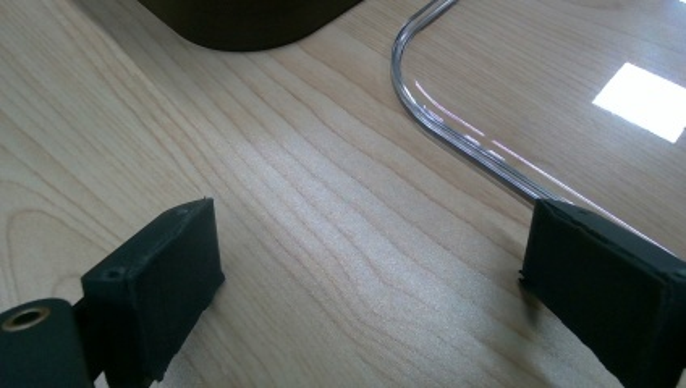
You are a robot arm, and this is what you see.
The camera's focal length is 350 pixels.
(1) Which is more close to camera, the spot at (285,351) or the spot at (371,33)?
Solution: the spot at (285,351)
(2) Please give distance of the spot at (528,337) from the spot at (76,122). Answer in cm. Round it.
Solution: 16 centimeters
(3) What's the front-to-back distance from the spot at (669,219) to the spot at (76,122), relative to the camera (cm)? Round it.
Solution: 2 centimeters
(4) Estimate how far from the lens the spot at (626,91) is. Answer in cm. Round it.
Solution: 13 centimeters
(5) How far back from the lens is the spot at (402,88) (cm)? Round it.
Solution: 13 centimeters
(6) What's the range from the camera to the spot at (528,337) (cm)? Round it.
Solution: 9 centimeters
